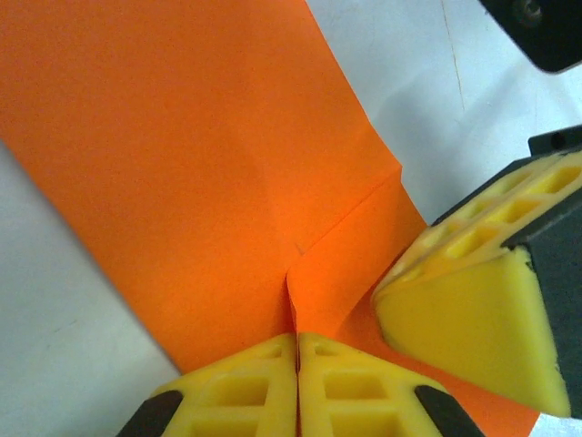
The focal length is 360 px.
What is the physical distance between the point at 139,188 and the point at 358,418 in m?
0.064

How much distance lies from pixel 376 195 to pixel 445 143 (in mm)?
54

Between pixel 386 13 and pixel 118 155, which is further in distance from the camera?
pixel 386 13

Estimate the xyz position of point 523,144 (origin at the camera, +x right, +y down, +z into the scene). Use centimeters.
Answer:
(13.1, -4.2, 20.1)

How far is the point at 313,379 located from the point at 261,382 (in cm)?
1.1

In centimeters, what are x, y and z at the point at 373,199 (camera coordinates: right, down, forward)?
(2.8, -0.6, 12.4)

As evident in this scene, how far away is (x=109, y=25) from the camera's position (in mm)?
82

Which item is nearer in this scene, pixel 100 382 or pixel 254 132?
pixel 100 382

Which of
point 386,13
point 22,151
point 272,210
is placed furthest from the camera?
point 386,13

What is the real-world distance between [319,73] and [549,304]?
9.1 cm

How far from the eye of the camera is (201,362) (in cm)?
8.3

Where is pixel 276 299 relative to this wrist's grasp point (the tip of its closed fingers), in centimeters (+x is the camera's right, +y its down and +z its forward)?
(-0.6, -1.3, 0.4)

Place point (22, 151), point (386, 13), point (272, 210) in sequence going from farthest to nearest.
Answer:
point (386, 13), point (272, 210), point (22, 151)

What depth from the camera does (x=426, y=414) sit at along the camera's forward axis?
0.184ft

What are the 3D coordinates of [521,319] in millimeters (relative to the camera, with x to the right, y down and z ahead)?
(43, 19, 67)

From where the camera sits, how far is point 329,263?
110 millimetres

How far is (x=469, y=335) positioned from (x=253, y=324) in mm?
51

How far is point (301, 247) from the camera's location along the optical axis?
104mm

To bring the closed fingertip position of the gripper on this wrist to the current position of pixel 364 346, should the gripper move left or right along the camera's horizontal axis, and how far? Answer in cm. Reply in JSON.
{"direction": "right", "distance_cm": 2.1}

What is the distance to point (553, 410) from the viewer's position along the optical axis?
6.8cm

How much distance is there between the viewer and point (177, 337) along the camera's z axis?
81 mm

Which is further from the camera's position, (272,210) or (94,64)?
(272,210)

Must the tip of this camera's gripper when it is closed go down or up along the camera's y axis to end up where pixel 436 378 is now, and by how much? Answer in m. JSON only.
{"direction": "down", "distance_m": 0.019}

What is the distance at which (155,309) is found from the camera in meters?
0.079

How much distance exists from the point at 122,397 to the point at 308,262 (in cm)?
5.7

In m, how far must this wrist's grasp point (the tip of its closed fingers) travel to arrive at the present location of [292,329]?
0.007

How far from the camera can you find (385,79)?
13.8cm
